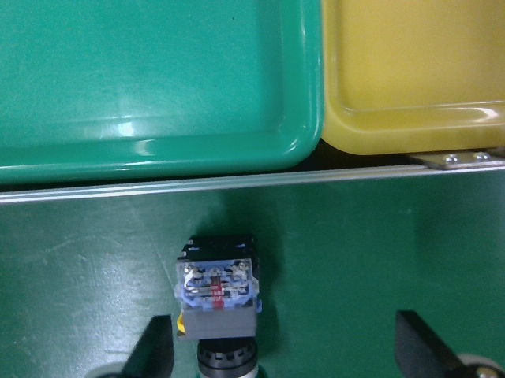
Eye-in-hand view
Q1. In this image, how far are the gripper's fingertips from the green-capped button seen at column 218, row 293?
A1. 44 mm

